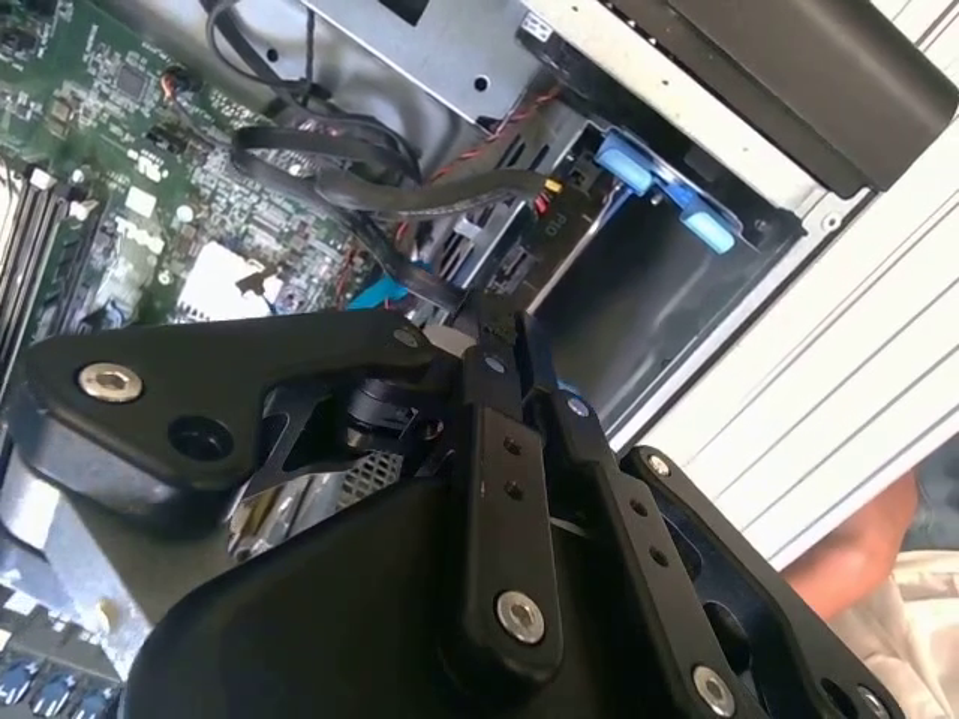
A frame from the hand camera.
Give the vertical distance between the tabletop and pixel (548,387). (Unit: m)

0.213 m

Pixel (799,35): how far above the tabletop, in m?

0.163 m

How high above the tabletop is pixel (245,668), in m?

0.287 m

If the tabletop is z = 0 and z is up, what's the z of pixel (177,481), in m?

0.270 m

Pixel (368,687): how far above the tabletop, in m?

0.285 m

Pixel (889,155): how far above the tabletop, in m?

0.166 m

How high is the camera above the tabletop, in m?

0.322 m

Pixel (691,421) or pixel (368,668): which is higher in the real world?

pixel (368,668)

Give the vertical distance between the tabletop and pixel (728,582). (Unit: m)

0.255 m

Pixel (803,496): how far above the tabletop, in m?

0.000 m

